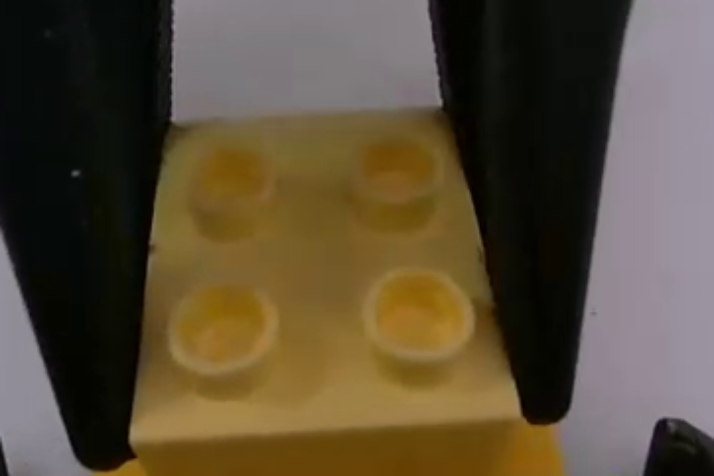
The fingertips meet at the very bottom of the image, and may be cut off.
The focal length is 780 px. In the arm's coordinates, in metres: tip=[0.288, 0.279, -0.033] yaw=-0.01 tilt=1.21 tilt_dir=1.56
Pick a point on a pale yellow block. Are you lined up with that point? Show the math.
Pale yellow block: pixel (328, 431)
Spot straight below the gripper: (329, 466)
Gap right in the image ≈ -0.001 m
Gap up in the image ≈ -0.009 m, ignoring height (the point only appears above the landing spot because of the viewpoint)
Image right, in the arm's axes = (cos(yaw), sin(yaw)) = (cos(-0.01), sin(-0.01)) = (1.000, -0.010)
Image up, in the arm's axes = (-sin(yaw), cos(yaw)) = (0.010, 1.000)
Move = gap right · image right + gap up · image up = -0.001 · (1.000, -0.010) + (-0.009) · (0.010, 1.000) = (-0.001, -0.009) m
New position = tip + move = (0.288, 0.279) + (-0.001, -0.009) = (0.287, 0.270) m
Distance to move = √((-0.001)² + (-0.009)²) = 0.009 m
Lined up (within 0.02 m)? 0.009 < 0.02, so yes
